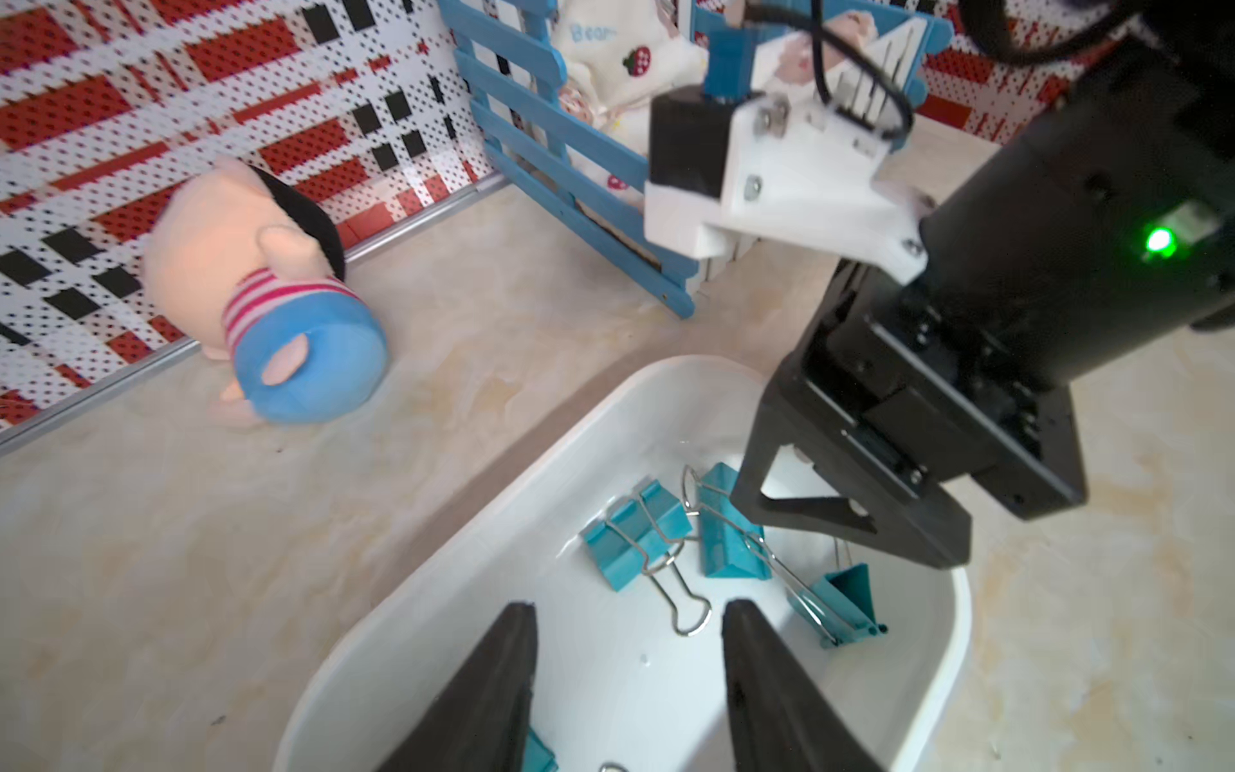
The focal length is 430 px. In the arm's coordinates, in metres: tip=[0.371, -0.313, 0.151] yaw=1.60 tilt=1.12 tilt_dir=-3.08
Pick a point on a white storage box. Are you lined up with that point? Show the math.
White storage box: pixel (628, 703)
Spot straight below the gripper: (642, 684)
Error right in the image ~ -0.006 m
Error up in the image ~ -0.007 m
Image right, in the arm's axes = (cos(yaw), sin(yaw)) = (cos(1.60), sin(1.60)) = (-0.029, 1.000)
Image up, in the arm's axes = (-sin(yaw), cos(yaw)) = (-1.000, -0.029)
Move = error right * image right + error up * image up = -0.006 * (-0.029, 1.000) + (-0.007) * (-1.000, -0.029) = (0.007, -0.006) m
Goal = tip + move = (0.371, -0.313) + (0.007, -0.006) = (0.378, -0.319) m
Distance to move = sqrt(0.007**2 + (-0.006)**2) = 0.009 m
Lined up (within 0.02 m)? 0.009 < 0.02, so yes
